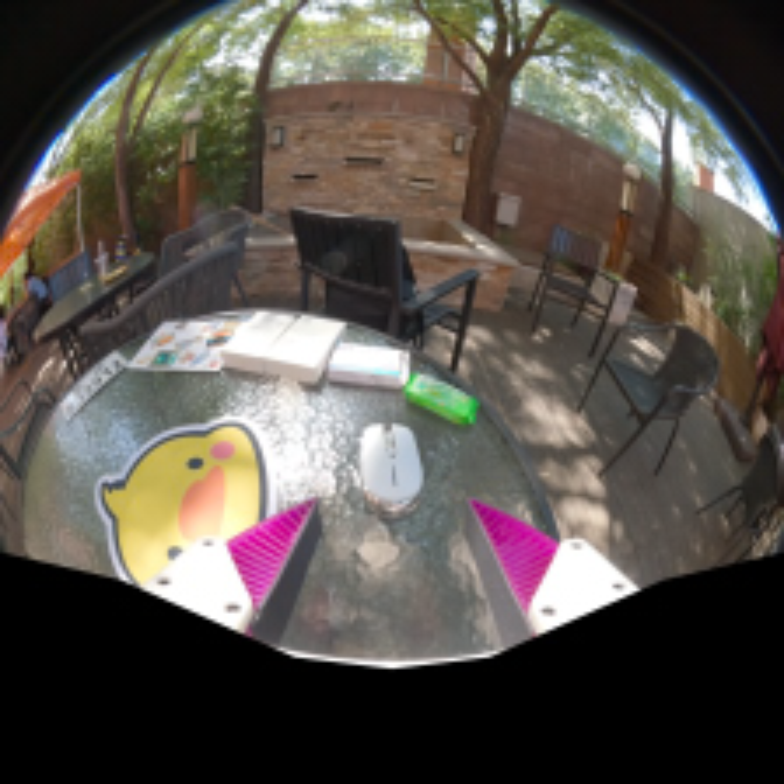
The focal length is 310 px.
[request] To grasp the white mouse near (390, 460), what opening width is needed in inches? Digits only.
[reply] 2.2
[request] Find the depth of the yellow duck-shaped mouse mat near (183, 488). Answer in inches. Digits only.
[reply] 9.6
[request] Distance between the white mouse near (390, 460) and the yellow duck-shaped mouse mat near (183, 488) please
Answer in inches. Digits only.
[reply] 8.5
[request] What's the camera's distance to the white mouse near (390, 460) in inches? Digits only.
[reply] 11.2
